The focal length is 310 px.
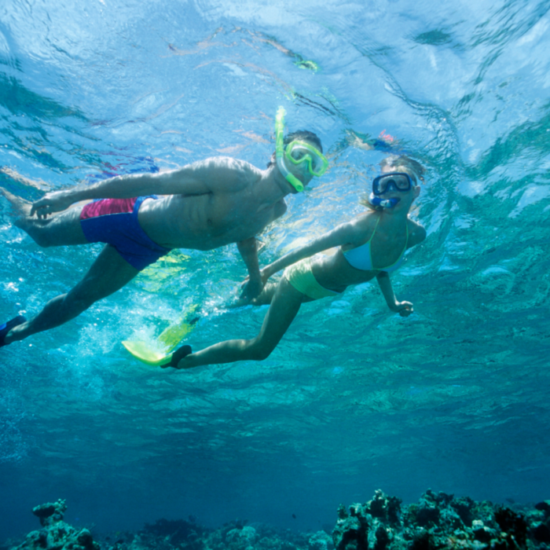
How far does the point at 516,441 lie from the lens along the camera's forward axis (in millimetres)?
32312

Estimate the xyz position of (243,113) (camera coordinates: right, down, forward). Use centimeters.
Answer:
(-63, -326, 626)

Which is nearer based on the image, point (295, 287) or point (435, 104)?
point (295, 287)

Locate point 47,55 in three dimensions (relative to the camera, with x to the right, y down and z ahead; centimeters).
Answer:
(-392, -379, 534)

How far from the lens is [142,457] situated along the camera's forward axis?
120ft

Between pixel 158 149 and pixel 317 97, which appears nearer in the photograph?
pixel 317 97

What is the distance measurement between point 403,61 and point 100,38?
5.16 metres

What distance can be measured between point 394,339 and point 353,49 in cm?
1323

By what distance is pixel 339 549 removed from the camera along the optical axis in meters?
5.23

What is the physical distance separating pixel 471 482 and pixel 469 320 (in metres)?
61.8

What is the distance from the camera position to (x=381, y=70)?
18.1ft

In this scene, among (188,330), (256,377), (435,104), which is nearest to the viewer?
(435,104)

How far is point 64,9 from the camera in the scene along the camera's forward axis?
4797mm

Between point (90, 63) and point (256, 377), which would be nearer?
point (90, 63)

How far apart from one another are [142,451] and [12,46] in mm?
38691

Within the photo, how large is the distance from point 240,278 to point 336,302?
406 centimetres

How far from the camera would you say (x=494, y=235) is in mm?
9523

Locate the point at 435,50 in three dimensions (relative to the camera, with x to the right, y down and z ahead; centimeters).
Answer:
(273, -381, 526)

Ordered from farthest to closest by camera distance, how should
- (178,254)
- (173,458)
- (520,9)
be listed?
(173,458), (178,254), (520,9)

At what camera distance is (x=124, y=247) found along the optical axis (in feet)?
15.4

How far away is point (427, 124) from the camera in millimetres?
6453

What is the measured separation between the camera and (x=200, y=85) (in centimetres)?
580

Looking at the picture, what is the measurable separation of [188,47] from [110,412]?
1130 inches
